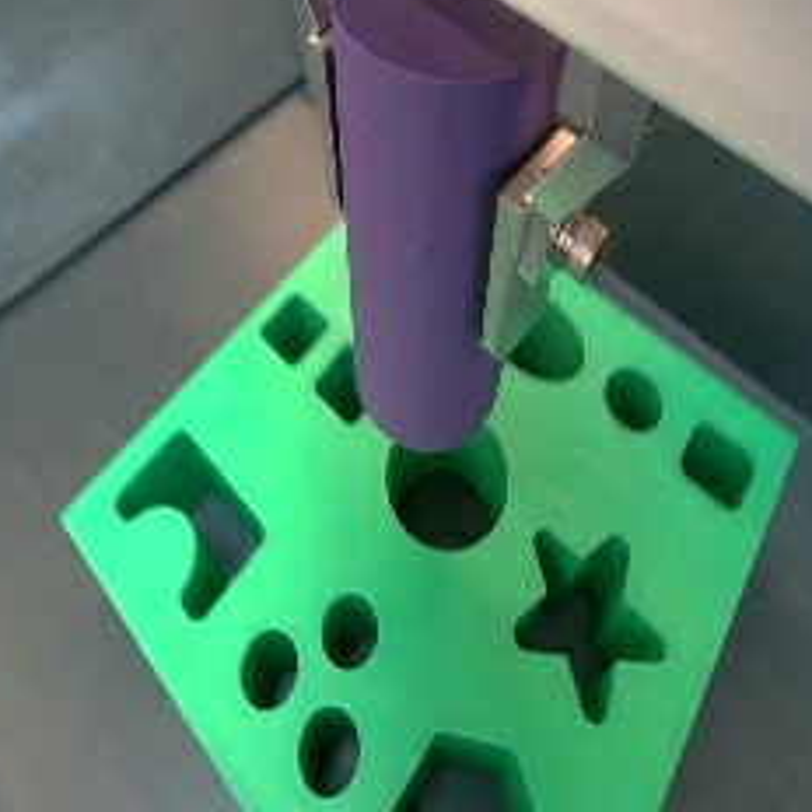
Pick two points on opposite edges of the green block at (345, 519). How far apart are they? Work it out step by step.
Actual size ≈ 24.9 cm
Endpoints: (133, 438), (715, 661)
Size in the image = √((715 - 133)² + (661 - 438)²) = 623 px
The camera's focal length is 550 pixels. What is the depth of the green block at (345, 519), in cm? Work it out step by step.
Distance from the camera = focal length · actual size / size in the image = 550 · 24.9 / 623 = 22.0 cm
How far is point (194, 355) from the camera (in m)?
0.329
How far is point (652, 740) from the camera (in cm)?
18.8
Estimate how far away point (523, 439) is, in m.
0.243
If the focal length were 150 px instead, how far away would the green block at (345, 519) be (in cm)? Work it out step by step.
Distance from the camera = focal length · actual size / size in the image = 150 · 24.9 / 623 = 6.0 cm
